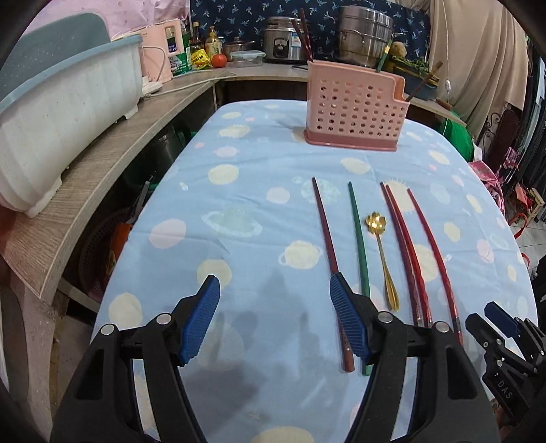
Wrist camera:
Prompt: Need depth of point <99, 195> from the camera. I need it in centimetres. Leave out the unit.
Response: 18.9

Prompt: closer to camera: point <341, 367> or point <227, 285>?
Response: point <341, 367>

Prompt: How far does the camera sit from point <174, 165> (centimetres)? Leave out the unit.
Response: 31.5

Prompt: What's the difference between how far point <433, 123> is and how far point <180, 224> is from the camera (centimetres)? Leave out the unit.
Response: 49.0

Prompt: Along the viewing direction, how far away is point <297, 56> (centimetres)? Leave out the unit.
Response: 75.9

